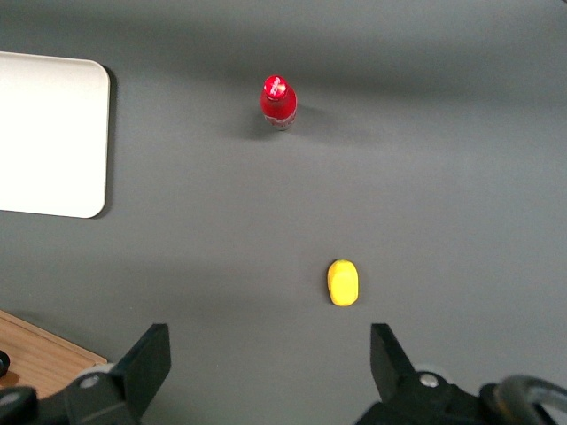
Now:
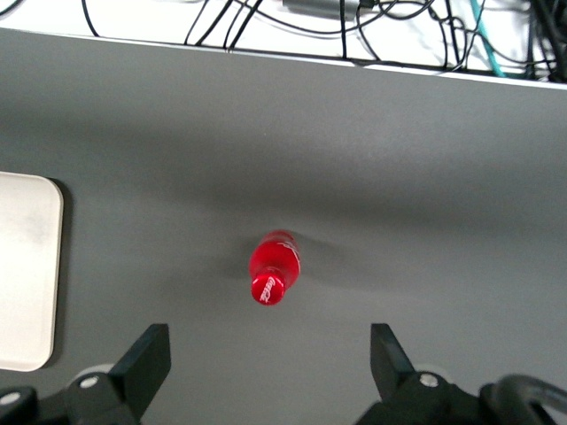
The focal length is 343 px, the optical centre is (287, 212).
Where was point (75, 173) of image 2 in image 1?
[118, 59]
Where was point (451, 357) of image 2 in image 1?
[416, 198]
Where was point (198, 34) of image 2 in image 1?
out of view
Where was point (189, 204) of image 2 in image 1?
[209, 81]
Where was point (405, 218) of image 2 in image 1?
[378, 87]
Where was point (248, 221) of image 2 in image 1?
[256, 93]
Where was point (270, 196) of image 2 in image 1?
[273, 72]
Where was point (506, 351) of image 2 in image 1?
[458, 192]
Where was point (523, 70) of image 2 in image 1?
out of view
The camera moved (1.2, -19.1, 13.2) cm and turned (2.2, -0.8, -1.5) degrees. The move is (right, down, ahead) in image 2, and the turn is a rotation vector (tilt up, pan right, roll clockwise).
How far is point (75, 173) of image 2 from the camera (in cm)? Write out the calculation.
Match in image 1: (118, 59)
Lens distortion: small
With the camera's turn undone = (118, 59) rotated by (-2.2, 0.8, 1.5) degrees = (130, 71)
Shift in y = 71 - 173 = -102 px
Pixels from centre = 71 - 212 = -141 px
Depth = (focal length × move down - pixels from centre × move ahead) / shift = (343 × (-19.1) - (-141) × 13.2) / (-102) = (-6551.3 - (-1861.2)) / (-102) = -4690.1 / (-102) = 46.0 cm
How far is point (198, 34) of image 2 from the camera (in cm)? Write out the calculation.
Match in image 1: out of view, so can't triangulate
Depth ≈ 43.9 cm
